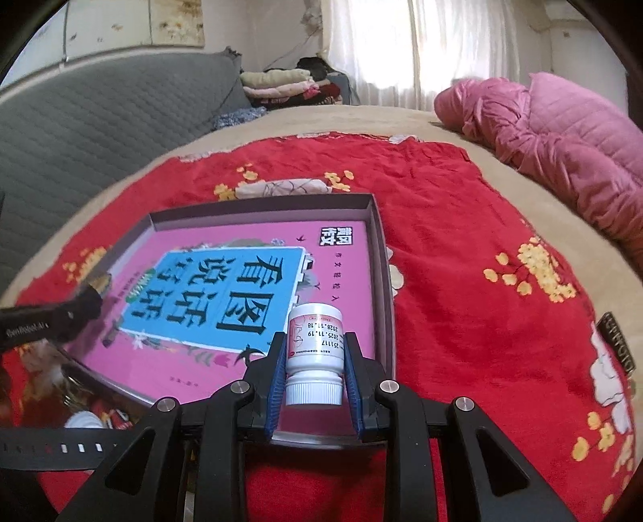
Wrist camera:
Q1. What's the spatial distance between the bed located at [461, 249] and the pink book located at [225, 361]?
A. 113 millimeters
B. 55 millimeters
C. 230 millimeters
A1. C

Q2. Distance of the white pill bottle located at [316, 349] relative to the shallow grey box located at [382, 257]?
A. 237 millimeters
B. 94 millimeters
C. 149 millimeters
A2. B

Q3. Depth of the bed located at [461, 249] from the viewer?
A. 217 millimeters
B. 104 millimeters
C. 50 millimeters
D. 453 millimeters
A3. A

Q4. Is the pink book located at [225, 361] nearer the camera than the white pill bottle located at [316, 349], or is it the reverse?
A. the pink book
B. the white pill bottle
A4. B

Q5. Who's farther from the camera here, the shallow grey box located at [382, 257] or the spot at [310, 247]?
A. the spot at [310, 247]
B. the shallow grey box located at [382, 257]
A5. A

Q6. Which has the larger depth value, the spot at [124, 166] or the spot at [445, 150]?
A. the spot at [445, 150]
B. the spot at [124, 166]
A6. B

